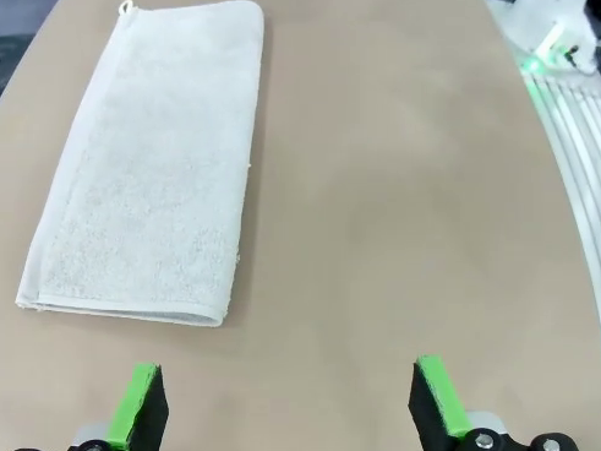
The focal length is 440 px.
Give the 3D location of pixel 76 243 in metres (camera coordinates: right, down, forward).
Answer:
(-0.176, 0.012, 0.320)

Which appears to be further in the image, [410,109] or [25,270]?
[410,109]

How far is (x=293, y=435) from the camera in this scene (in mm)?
270

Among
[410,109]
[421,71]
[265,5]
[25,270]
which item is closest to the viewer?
[25,270]

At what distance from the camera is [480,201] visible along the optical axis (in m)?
0.378

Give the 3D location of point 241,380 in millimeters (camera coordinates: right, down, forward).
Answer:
(-39, 104, 285)

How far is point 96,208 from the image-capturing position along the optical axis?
0.335 metres

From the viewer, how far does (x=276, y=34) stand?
0.461 m

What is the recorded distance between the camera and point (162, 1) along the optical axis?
1.582 feet

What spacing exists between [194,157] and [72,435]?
0.241 meters

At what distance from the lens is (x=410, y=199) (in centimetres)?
37.1

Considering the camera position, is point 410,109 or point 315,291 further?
point 410,109

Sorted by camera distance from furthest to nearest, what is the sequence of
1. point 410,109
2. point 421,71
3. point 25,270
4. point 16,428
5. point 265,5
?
1. point 265,5
2. point 421,71
3. point 410,109
4. point 25,270
5. point 16,428

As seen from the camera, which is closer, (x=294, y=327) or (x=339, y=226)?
(x=294, y=327)

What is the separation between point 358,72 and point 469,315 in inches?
10.50

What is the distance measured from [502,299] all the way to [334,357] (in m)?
0.148

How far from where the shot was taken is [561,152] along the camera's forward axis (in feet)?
2.036

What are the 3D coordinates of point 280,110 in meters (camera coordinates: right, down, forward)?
(-0.018, -0.107, 0.405)

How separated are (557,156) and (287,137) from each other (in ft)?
1.564

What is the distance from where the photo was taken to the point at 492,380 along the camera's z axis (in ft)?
0.983

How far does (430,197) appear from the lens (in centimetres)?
37.4

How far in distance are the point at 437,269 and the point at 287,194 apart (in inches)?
5.33

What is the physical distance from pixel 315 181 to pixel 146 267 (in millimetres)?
153
